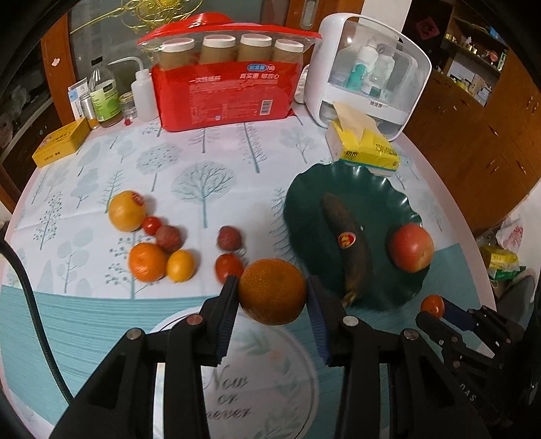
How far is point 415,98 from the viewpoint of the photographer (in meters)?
0.326

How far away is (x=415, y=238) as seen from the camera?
0.221 metres

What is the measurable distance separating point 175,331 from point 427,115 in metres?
2.212

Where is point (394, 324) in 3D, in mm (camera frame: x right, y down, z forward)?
(167, 127, 219)

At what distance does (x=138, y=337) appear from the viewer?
0.061m

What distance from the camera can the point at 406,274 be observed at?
0.243 m

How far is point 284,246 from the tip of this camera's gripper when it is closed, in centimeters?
13.2

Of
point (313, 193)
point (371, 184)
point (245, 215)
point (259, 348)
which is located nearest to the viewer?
point (259, 348)

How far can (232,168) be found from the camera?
321 mm

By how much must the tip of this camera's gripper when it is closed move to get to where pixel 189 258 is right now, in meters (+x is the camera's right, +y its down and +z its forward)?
(-0.085, -0.003, 0.079)

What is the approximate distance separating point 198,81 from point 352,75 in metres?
0.364

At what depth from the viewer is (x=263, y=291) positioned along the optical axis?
99 mm

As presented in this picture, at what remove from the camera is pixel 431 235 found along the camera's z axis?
309 mm

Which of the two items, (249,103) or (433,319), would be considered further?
(249,103)

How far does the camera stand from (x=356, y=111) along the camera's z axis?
13.23 inches

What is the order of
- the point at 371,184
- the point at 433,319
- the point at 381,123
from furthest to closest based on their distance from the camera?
1. the point at 381,123
2. the point at 371,184
3. the point at 433,319

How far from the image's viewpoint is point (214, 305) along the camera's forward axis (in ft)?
0.282

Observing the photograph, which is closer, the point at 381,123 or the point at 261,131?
the point at 261,131

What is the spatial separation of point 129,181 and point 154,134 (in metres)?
0.138

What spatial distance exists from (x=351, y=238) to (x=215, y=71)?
0.336 metres

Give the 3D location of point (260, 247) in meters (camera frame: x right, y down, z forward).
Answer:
(-0.011, 0.022, 0.256)

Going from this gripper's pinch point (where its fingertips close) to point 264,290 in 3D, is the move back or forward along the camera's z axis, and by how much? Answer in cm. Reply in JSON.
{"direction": "back", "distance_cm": 3.1}

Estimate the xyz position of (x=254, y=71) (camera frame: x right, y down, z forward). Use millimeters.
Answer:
(-26, -279, 290)

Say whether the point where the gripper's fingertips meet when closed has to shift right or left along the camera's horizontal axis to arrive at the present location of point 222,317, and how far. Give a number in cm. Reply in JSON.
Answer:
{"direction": "left", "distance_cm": 1.9}

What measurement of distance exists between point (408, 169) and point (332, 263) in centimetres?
35.7

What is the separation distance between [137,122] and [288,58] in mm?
370

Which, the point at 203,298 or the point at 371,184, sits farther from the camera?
the point at 371,184
